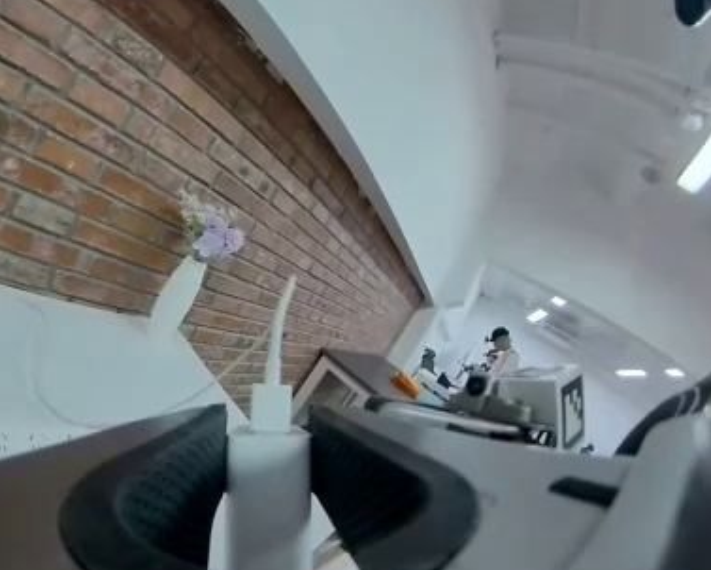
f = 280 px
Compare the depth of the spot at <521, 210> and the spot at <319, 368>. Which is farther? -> The spot at <521, 210>.
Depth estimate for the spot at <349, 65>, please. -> 0.58 m.
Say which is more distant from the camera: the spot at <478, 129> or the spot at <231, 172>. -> The spot at <478, 129>.
